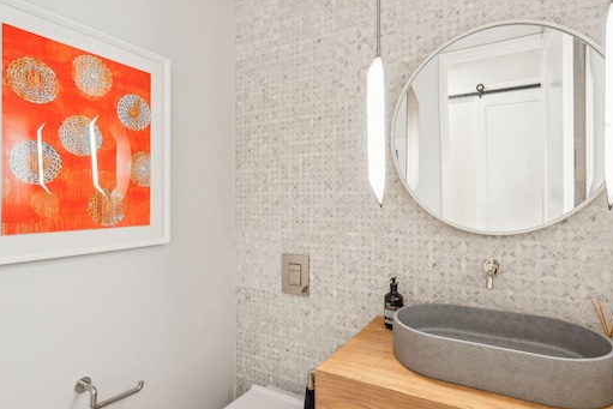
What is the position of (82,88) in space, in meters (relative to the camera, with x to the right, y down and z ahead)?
(-0.67, -0.35, 1.12)

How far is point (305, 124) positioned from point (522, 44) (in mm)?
799

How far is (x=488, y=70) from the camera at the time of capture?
1.13 metres

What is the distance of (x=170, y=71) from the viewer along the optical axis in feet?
4.58

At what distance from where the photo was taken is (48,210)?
1.05 metres

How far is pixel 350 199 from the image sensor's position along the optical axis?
141 centimetres

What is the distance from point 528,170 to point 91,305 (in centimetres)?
140

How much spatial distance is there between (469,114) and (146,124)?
1098 mm

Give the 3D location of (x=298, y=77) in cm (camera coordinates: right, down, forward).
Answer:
(-3, -53, 152)

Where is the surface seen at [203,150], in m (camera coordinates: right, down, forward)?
(-0.43, -0.23, 1.56)

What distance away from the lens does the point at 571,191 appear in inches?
40.3

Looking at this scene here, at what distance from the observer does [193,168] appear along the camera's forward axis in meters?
1.52

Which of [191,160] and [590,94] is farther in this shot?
[191,160]

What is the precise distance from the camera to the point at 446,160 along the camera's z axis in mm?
1211

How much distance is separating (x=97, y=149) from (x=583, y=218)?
1.46 m

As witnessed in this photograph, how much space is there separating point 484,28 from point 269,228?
43.1 inches

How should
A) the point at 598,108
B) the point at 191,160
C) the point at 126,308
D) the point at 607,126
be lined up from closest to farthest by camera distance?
the point at 607,126 → the point at 598,108 → the point at 126,308 → the point at 191,160

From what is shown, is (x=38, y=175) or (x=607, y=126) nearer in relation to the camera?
(x=607, y=126)

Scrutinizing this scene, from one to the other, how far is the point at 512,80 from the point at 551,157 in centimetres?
26

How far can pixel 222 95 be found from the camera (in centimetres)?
165

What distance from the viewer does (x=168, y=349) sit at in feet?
4.71

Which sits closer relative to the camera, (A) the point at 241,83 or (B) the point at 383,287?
(B) the point at 383,287

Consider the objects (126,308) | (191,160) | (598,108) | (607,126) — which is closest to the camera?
(607,126)
